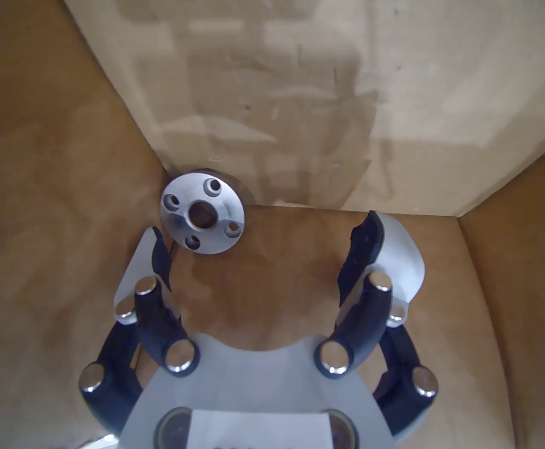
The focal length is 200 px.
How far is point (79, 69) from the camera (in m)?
0.08
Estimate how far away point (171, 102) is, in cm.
9.8
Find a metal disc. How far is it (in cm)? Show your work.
Position in the image: (201, 209)
Opposite edges: (171, 181), (234, 244)
Span in pixels = sqrt((234 - 171)**2 + (244 - 181)**2) = 89 px
Real span ~ 5.9 cm
Distance from the camera = focal length * real span / span in pixels = 200 * 5.9 / 89 = 13.3 cm
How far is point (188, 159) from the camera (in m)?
0.13
